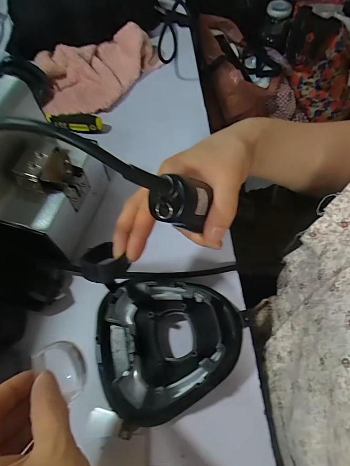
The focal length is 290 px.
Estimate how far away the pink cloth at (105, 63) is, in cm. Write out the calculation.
Opposite edges: (48, 102), (161, 65)
True size ≈ 19.0 cm
Apparent size = √((161 - 48)² + (102 - 65)²) = 119 px
Depth = focal length × true size / apparent size = 290 × 19.0 / 119 = 46.3 cm
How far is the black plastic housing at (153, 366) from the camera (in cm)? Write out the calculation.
Opposite edges: (157, 280), (157, 426)
True size ≈ 14.4 cm
Apparent size = 426 - 280 = 146 px
Depth = focal length × true size / apparent size = 290 × 14.4 / 146 = 28.6 cm
